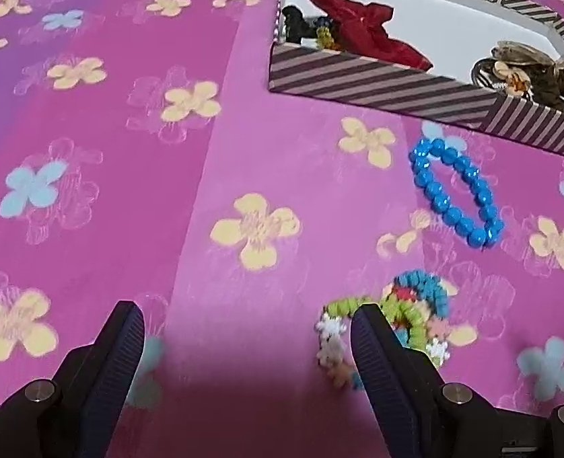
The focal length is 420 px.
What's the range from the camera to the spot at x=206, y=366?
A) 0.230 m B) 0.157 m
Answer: B
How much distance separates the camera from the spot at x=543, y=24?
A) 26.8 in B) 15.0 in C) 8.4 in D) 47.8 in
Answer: B
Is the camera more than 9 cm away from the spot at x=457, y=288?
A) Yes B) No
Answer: A
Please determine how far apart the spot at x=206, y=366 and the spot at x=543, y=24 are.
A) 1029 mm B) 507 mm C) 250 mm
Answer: B
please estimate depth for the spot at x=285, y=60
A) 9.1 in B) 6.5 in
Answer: A
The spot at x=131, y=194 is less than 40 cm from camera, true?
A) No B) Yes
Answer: B
